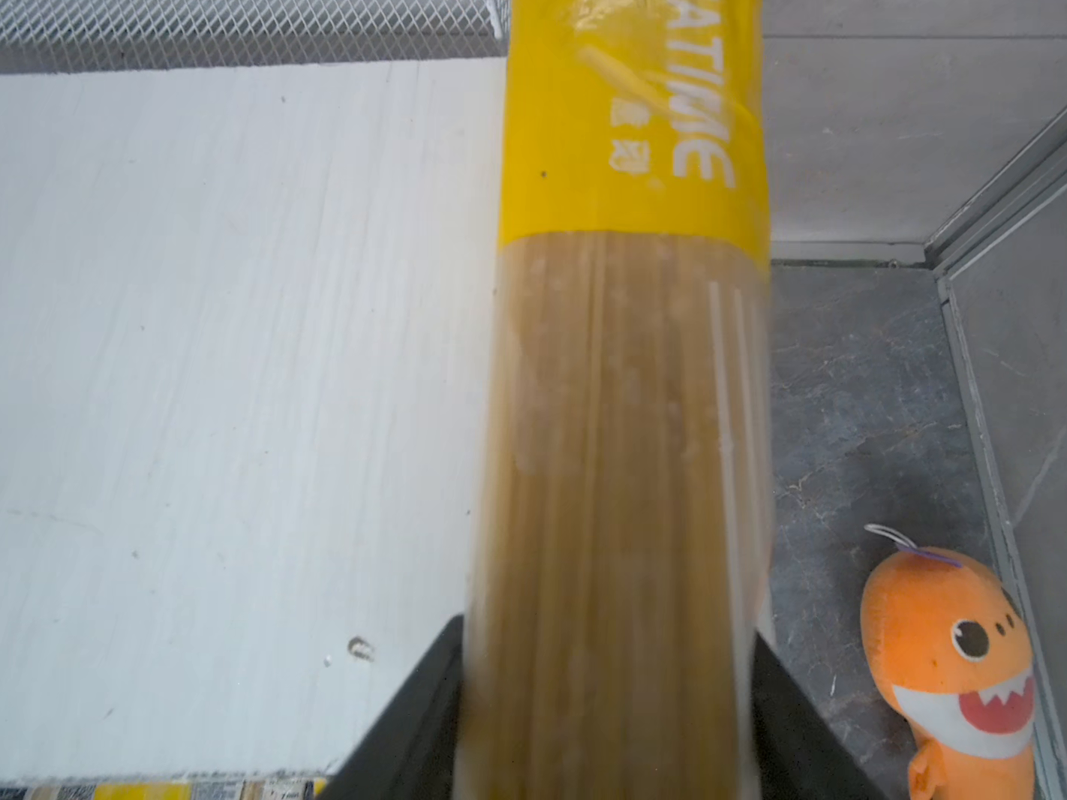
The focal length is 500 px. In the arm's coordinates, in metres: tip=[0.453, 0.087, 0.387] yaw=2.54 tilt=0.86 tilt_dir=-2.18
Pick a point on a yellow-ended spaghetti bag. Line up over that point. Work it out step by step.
Yellow-ended spaghetti bag: at (625, 526)
Spot straight below the gripper: (595, 638)
Gap right in the picture ≈ 0.005 m
Gap up in the picture ≈ 0.017 m
Picture right, in the arm's axes = (cos(yaw), sin(yaw)) = (cos(2.54), sin(2.54)) = (-0.824, 0.566)
Picture up, in the arm's axes = (-sin(yaw), cos(yaw)) = (-0.566, -0.824)
Move = gap right × picture right + gap up × picture up = 0.005 × (-0.824, 0.566) + 0.017 × (-0.566, -0.824) = (-0.014, -0.011) m
Target = tip + move = (0.453, 0.087) + (-0.014, -0.011) = (0.439, 0.076) m
Distance to move = √((-0.014)² + (-0.011)²) = 0.018 m
Lined up to begin with (within 0.02 m)? 0.018 < 0.02, so yes
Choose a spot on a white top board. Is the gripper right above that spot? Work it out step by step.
White top board: at (205, 251)
Spot straight below the gripper: (595, 638)
Gap right in the picture ≈ -0.120 m
Gap up in the picture ≈ 0.099 m
Picture right, in the arm's axes = (cos(yaw), sin(yaw)) = (cos(2.54), sin(2.54)) = (-0.824, 0.566)
Picture up, in the arm's axes = (-sin(yaw), cos(yaw)) = (-0.566, -0.824)
Move = gap right × picture right + gap up × picture up = -0.120 × (-0.824, 0.566) + 0.099 × (-0.566, -0.824) = (0.043, -0.149) m
Target = tip + move = (0.453, 0.087) + (0.043, -0.149) = (0.496, -0.062) m
Distance to move = √(0.043² + (-0.149)²) = 0.155 m
Lined up (within 0.02 m)? 0.155 ≥ 0.02, so no
